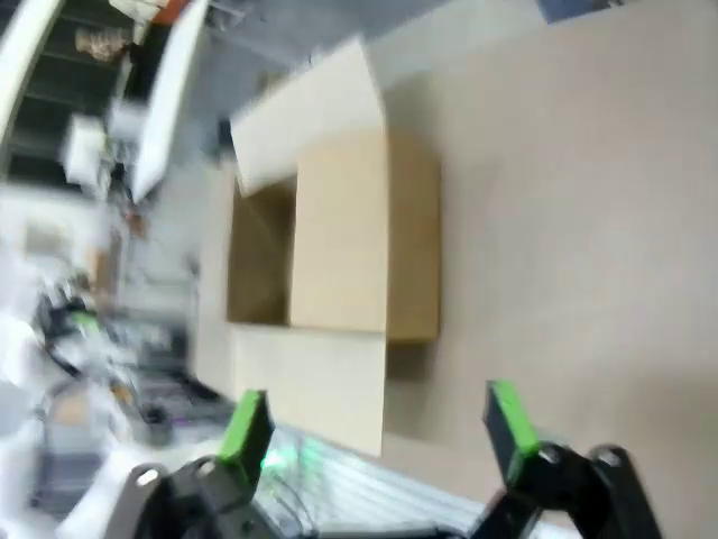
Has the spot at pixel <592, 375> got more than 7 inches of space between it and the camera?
Yep.

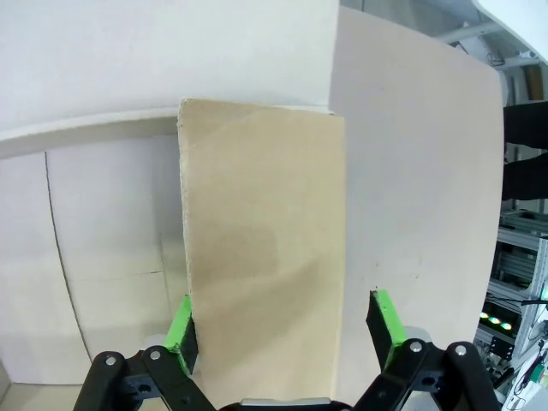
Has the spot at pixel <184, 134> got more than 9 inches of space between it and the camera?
Nope.

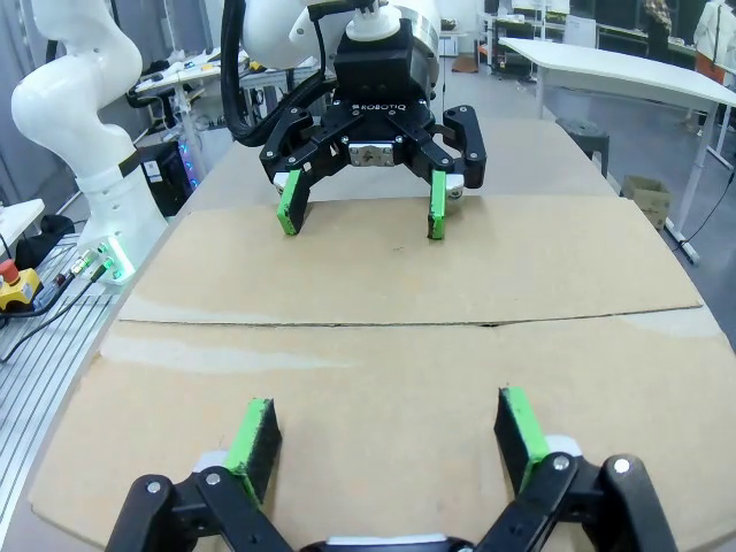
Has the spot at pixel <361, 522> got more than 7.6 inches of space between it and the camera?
Nope.

